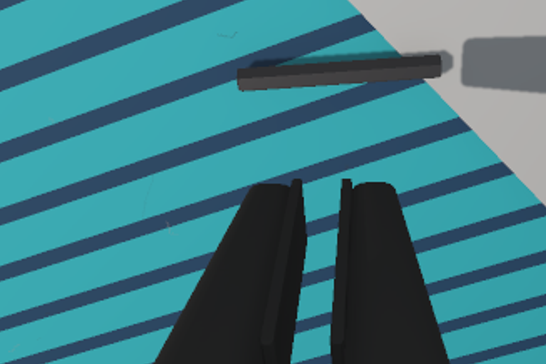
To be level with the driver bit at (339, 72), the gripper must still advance 6.5 centimeters.
